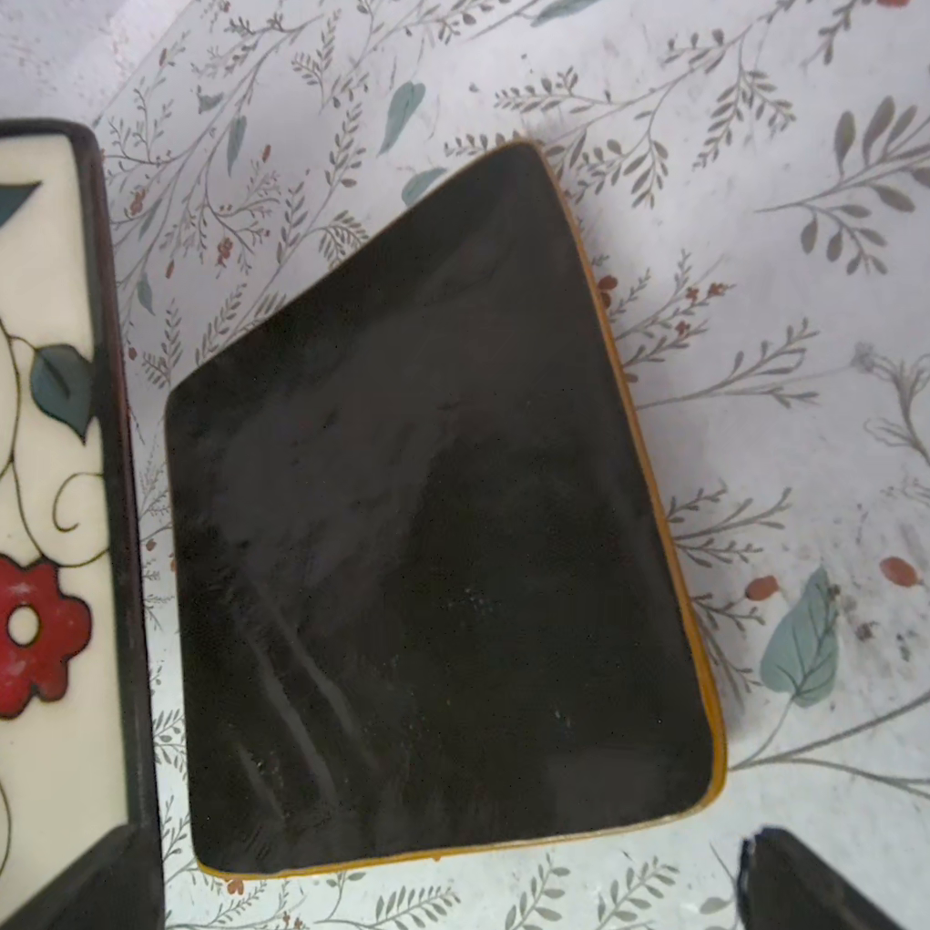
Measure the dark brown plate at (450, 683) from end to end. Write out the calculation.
Real size ≈ 20.5 cm
Endpoints: (367, 243), (467, 847)
Size in the image = √((467 − 367)² + (847 − 243)²) = 612 px
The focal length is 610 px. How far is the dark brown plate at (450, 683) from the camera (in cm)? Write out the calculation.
Distance from the camera = focal length × real size / size in the image = 610 × 20.5 / 612 = 20.4 cm
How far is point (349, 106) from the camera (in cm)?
28.8
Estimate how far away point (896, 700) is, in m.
0.148
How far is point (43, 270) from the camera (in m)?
0.162
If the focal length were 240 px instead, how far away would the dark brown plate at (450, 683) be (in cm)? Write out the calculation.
Distance from the camera = focal length × real size / size in the image = 240 × 20.5 / 612 = 8.0 cm
